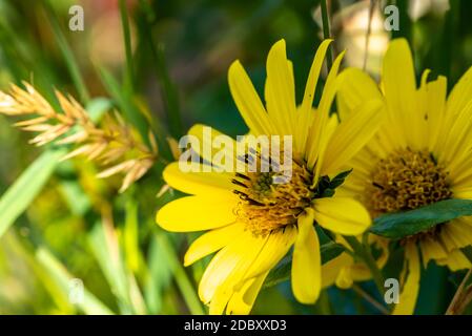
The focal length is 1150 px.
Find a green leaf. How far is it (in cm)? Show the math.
Location: (286, 264)
Edges: (264, 282), (342, 246)
Apparent size = sqrt((342 - 264)^2 + (282 - 246)^2) = 86 px
Real size: about 2.1 cm
Distance from the camera = focal length * real size / apparent size = 1150 * 2.1 / 86 = 28.1 cm
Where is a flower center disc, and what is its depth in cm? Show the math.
Location: (406, 183)
Edges: (366, 193), (446, 171)
Apparent size = sqrt((446 - 366)^2 + (193 - 171)^2) = 83 px
Real size: about 2.2 cm
Distance from the camera = focal length * real size / apparent size = 1150 * 2.2 / 83 = 30.5 cm
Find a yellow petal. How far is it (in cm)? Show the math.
Location: (323, 120)
Edges: (314, 180), (341, 53)
Apparent size = sqrt((341 - 314)^2 + (180 - 53)^2) = 130 px
Real size: about 3.1 cm
Distance from the camera = focal length * real size / apparent size = 1150 * 3.1 / 130 = 27.4 cm
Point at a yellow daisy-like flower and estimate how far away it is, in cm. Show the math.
Location: (264, 202)
Edges: (213, 313), (329, 40)
Apparent size = sqrt((329 - 213)^2 + (313 - 40)^2) = 297 px
Real size: about 7.5 cm
Distance from the camera = focal length * real size / apparent size = 1150 * 7.5 / 297 = 29.0 cm
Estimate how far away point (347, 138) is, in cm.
27.6
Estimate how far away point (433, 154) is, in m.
0.309
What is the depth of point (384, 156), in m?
0.315
